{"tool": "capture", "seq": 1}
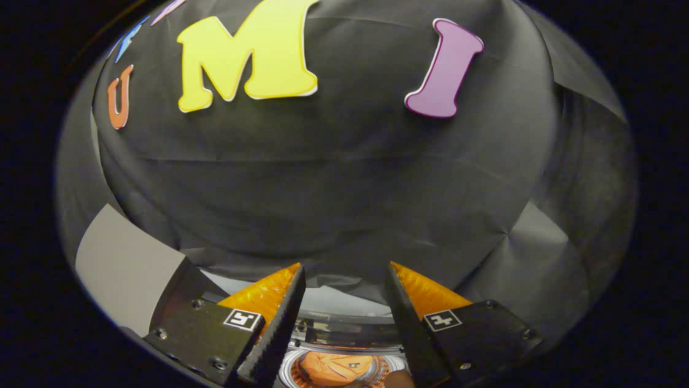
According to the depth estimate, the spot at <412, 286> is 10.5cm from the camera.
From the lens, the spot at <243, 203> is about 54.2cm away.
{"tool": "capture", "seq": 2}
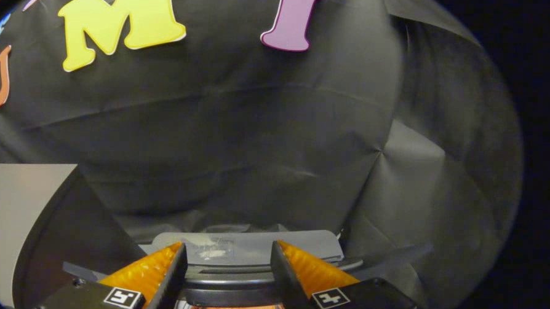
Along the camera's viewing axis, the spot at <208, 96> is 46.1cm out.
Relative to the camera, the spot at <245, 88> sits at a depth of 47.6cm.
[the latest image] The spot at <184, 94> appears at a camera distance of 43.7cm.
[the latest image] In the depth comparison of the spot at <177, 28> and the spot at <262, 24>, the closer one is the spot at <177, 28>.
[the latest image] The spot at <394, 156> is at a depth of 52.8cm.
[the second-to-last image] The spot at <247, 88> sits 29.0cm from the camera.
